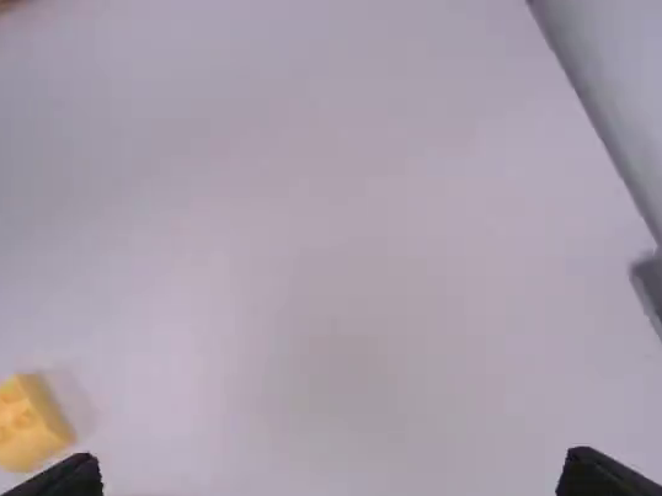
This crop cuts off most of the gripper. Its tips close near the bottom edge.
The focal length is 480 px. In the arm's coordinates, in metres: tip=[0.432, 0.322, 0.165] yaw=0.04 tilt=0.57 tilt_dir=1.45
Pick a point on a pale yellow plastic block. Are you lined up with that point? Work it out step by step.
Pale yellow plastic block: at (17, 421)
Going straight down, the gripper lands at: (301, 396)
Gap right in the image ≈ -0.152 m
Gap up in the image ≈ -0.008 m
Image right, in the arm's axes = (cos(yaw), sin(yaw)) = (cos(0.04), sin(0.04)) = (0.999, 0.040)
Image up, in the arm's axes = (-sin(yaw), cos(yaw)) = (-0.040, 0.999)
Move = gap right * image right + gap up * image up = -0.152 * (0.999, 0.040) + (-0.008) * (-0.040, 0.999) = (-0.152, -0.014) m
Target = tip + move = (0.432, 0.322) + (-0.152, -0.014) = (0.280, 0.308) m
Length of the move = sqrt((-0.152)^2 + (-0.014)^2) = 0.153 m
Lined up (within 0.02 m)? 0.153 >= 0.02, so no
